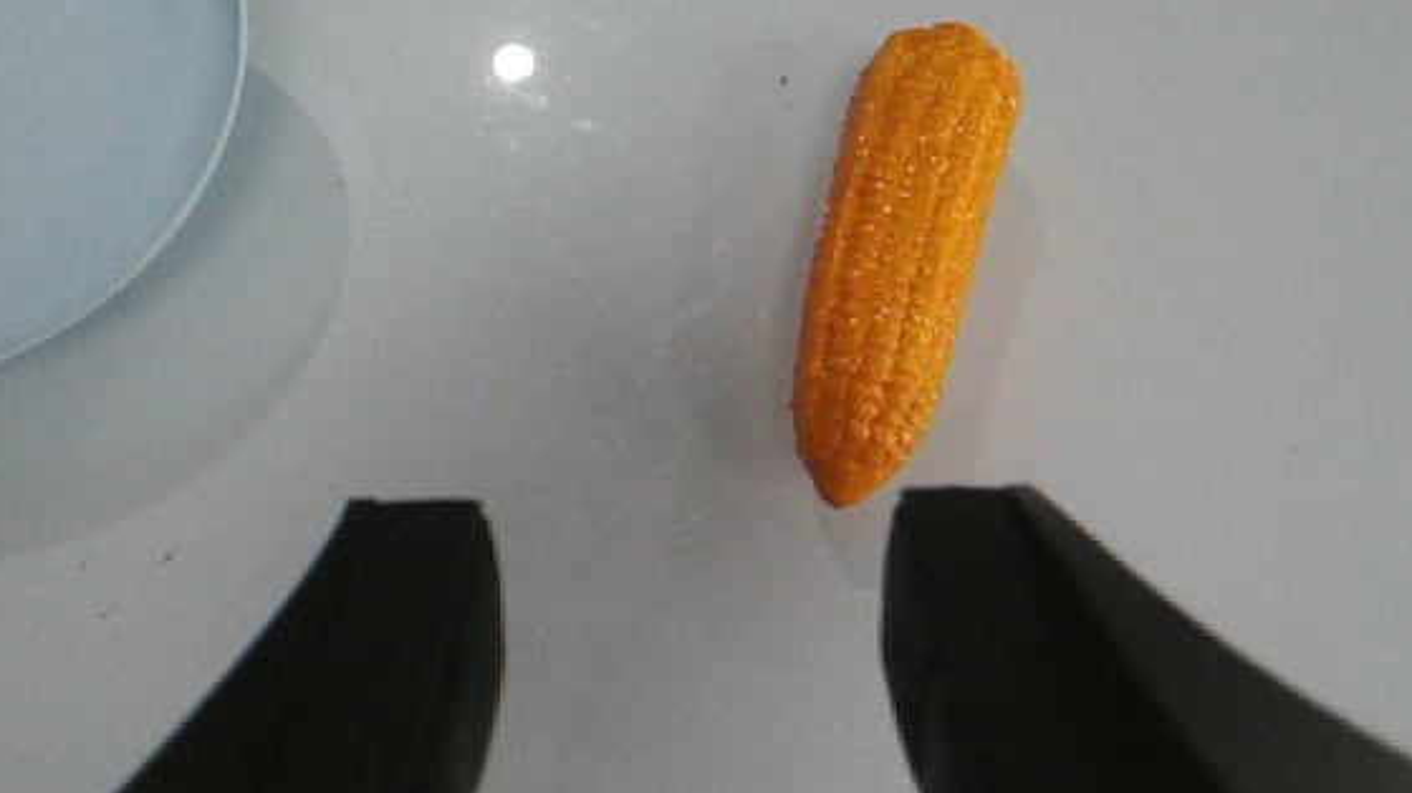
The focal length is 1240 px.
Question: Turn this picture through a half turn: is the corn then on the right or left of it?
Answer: left

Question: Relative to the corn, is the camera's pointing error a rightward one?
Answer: no

